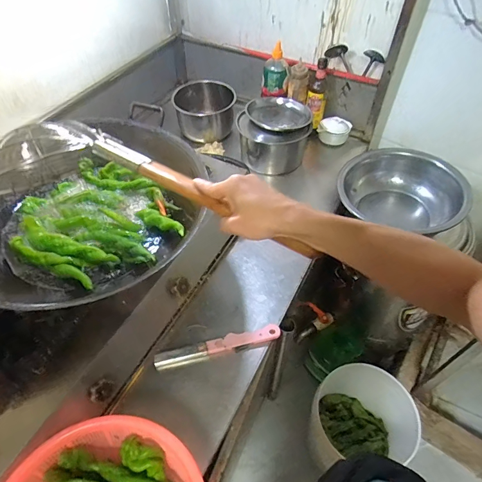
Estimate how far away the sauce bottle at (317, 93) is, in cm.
120.9
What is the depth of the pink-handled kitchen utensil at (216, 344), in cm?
78.9
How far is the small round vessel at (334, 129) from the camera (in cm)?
124.2
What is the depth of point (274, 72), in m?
1.130
